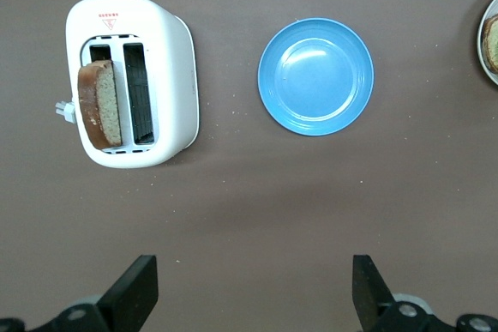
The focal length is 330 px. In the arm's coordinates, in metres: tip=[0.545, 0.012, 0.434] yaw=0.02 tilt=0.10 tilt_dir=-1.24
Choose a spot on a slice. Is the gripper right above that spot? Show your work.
Slice: at (96, 76)
Going straight down, the gripper lands at: (263, 126)
Gap right in the image ≈ -0.184 m
Gap up in the image ≈ 0.093 m
Image right, in the arm's axes = (cos(yaw), sin(yaw)) = (cos(0.02), sin(0.02)) = (1.000, 0.020)
Image up, in the arm's axes = (-sin(yaw), cos(yaw)) = (-0.020, 1.000)
Move = gap right * image right + gap up * image up = -0.184 * (1.000, 0.020) + 0.093 * (-0.020, 1.000) = (-0.186, 0.089) m
Goal = tip + move = (0.545, 0.012) + (-0.186, 0.089) = (0.359, 0.101) m
Distance to move = sqrt((-0.186)^2 + 0.089^2) = 0.206 m
Lined up (within 0.02 m)? 0.206 >= 0.02, so no
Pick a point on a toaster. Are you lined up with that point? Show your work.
Toaster: at (124, 29)
Going straight down, the gripper lands at: (263, 126)
Gap right in the image ≈ -0.168 m
Gap up in the image ≈ 0.150 m
Image right, in the arm's axes = (cos(yaw), sin(yaw)) = (cos(0.02), sin(0.02)) = (1.000, 0.020)
Image up, in the arm's axes = (-sin(yaw), cos(yaw)) = (-0.020, 1.000)
Move = gap right * image right + gap up * image up = -0.168 * (1.000, 0.020) + 0.150 * (-0.020, 1.000) = (-0.171, 0.147) m
Goal = tip + move = (0.545, 0.012) + (-0.171, 0.147) = (0.374, 0.159) m
Distance to move = sqrt((-0.171)^2 + 0.147^2) = 0.225 m
Lined up (within 0.02 m)? 0.225 >= 0.02, so no
